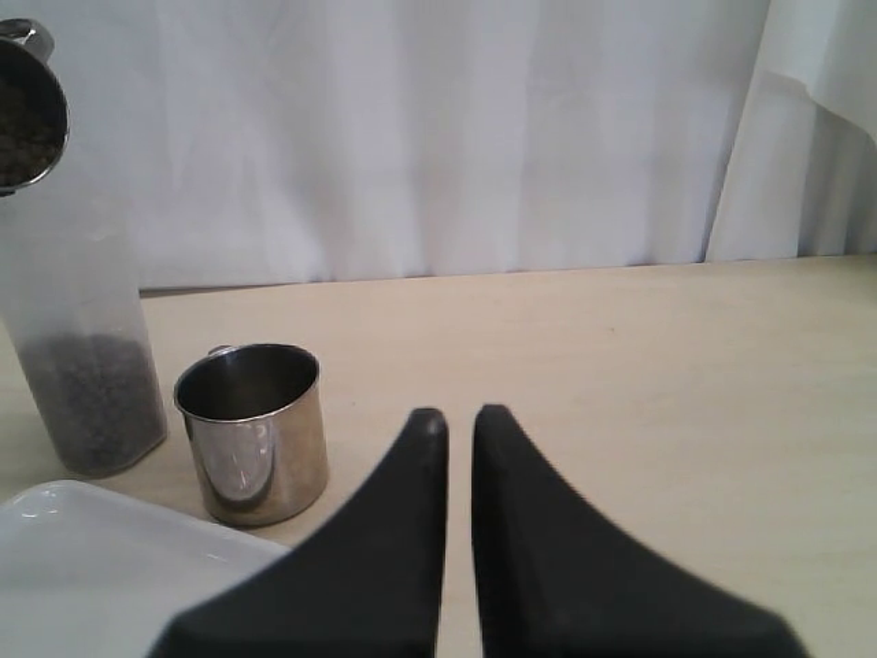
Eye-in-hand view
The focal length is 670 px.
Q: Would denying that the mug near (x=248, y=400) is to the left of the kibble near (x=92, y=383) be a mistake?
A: No.
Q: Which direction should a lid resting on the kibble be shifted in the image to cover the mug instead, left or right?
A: Right.
